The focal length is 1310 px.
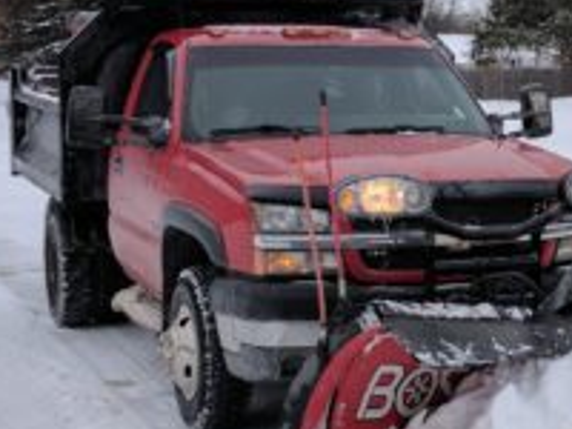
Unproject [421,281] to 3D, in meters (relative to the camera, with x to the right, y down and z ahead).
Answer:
(0.52, 0.26, 5.07)

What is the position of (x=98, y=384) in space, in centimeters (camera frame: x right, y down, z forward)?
(-90, 84, 668)

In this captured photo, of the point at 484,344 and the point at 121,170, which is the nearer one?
the point at 484,344

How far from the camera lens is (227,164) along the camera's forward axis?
216 inches

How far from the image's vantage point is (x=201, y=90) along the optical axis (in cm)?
632

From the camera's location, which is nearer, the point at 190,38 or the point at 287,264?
the point at 287,264

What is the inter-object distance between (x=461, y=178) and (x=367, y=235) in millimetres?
437

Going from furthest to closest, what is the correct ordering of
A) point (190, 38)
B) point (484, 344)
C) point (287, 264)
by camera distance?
point (190, 38)
point (287, 264)
point (484, 344)

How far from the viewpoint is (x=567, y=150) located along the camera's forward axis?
920 inches

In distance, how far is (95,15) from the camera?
291 inches

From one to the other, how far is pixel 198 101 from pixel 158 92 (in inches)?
20.2

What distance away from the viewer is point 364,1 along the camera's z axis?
778 cm

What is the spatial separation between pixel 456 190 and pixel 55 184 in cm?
345

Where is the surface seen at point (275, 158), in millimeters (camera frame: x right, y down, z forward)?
(-34, -229, 5477)

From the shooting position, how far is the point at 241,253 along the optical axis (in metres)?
5.14

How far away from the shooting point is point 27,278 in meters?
10.1

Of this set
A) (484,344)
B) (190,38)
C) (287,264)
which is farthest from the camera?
(190,38)

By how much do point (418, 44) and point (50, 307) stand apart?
3.10 metres

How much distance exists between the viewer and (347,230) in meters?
5.01

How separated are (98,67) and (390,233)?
3088 millimetres

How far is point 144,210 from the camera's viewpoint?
6.46 m

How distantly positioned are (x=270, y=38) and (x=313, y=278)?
1.86 meters
